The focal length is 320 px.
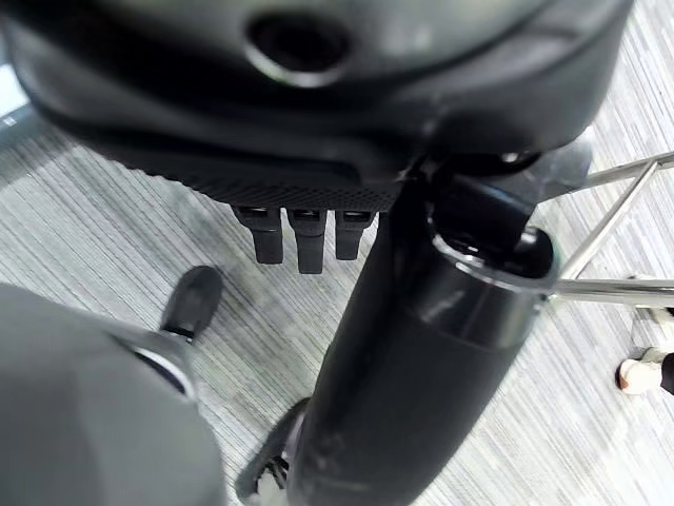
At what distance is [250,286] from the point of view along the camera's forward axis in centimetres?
57.7

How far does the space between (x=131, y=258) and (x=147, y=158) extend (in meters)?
0.557

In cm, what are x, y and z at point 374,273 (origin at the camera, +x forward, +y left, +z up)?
(7.3, -0.5, -0.2)

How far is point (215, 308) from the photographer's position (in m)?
0.525

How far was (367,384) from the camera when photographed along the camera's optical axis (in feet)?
0.252

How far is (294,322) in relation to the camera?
601 mm

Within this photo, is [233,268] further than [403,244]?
Yes

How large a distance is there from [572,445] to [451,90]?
42.18 inches

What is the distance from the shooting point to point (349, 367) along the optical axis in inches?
3.14

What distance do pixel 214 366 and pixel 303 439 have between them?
0.515 m

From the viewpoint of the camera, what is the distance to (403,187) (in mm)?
69

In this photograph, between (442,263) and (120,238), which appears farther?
(120,238)

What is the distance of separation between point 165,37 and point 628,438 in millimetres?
1284

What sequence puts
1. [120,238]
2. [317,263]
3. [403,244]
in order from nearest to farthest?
[403,244], [317,263], [120,238]

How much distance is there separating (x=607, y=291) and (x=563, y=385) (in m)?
0.510

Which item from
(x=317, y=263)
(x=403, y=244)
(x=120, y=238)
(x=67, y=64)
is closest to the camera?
(x=67, y=64)

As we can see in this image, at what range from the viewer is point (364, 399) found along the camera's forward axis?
78mm

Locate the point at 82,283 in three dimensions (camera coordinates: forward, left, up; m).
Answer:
(0.497, 0.418, -0.026)

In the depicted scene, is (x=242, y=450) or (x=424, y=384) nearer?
(x=424, y=384)

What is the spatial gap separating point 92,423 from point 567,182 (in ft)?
0.691

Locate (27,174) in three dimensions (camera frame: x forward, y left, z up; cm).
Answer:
(47.4, 48.5, 13.8)

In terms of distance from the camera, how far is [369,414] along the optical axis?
80 millimetres

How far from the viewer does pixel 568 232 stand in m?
0.850
